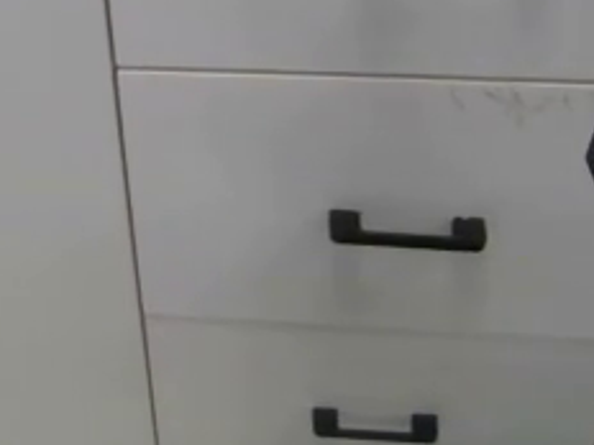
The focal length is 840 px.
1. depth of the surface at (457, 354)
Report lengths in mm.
651
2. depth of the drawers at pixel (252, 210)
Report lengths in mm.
559
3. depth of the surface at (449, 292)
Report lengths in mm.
608
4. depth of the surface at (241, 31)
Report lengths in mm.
475
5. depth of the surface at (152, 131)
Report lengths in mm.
519
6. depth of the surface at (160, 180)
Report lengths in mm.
542
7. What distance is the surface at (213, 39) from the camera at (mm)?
477
